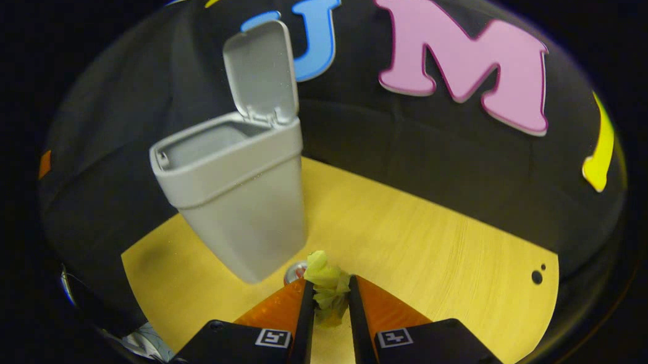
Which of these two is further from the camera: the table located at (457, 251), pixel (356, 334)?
The table located at (457, 251)
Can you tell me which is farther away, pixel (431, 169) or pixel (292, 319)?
Pixel (431, 169)
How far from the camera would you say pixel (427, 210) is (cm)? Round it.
50 cm
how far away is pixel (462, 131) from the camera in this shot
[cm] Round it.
35 cm
